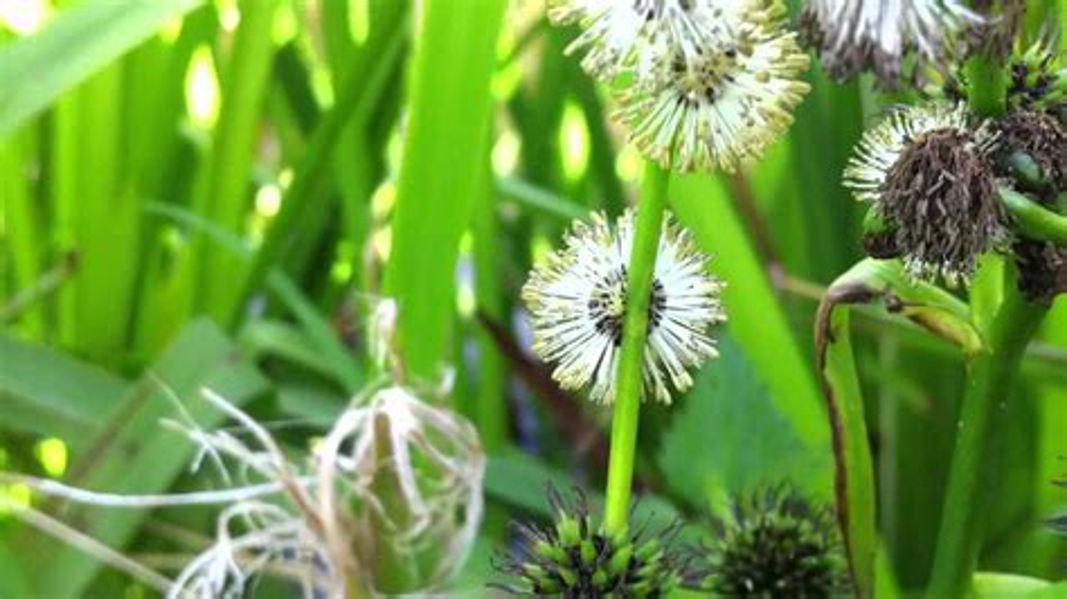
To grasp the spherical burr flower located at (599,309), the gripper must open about 2.1 centimeters.
